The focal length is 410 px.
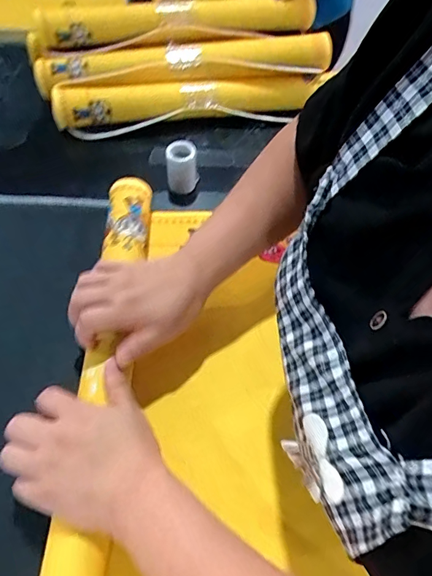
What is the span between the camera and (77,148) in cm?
68.5

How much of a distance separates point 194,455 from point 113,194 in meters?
0.325

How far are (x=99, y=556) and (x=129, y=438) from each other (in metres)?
0.090

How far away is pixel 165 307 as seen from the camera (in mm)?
401

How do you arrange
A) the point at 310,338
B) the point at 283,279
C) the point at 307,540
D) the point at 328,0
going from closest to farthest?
the point at 310,338 → the point at 283,279 → the point at 307,540 → the point at 328,0

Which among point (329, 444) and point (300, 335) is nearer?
point (329, 444)

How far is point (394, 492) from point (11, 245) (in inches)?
18.61

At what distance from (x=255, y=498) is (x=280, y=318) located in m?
0.185

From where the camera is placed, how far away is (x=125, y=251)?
470 mm

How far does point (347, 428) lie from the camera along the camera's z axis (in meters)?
0.242

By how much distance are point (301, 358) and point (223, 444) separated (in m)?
0.169

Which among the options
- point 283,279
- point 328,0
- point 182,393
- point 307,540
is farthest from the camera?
point 328,0

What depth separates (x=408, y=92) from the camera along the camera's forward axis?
0.247m

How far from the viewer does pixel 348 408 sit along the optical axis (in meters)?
0.247

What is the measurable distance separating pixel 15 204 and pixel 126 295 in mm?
256

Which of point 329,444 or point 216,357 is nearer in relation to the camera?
point 329,444

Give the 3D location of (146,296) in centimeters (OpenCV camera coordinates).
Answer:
(-6.7, 0.8, 39.9)

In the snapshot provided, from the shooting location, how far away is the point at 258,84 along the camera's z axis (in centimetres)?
73.8

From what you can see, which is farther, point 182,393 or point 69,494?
point 182,393

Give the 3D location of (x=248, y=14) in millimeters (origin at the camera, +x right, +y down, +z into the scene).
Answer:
(62, -516, 781)

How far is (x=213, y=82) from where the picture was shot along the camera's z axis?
73.1 centimetres

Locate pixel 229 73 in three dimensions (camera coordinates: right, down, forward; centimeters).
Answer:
(2.5, -38.3, 73.8)

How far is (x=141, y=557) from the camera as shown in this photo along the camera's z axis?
28.0 centimetres
